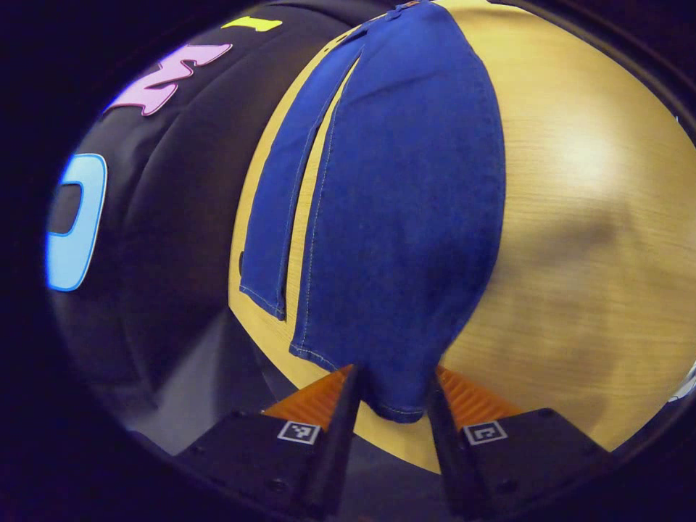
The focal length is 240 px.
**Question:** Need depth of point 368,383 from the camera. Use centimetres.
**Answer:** It's 16.3 cm away.

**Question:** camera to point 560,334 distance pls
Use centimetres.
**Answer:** Approximately 7.8 cm.

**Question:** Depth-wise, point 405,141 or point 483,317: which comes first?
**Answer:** Point 483,317 is nearer.

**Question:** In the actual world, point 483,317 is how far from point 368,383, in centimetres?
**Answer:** About 11.1 cm, straight-line.

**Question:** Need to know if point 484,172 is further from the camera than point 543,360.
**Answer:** yep

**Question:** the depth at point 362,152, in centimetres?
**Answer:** Roughly 18.4 cm from the viewpoint.

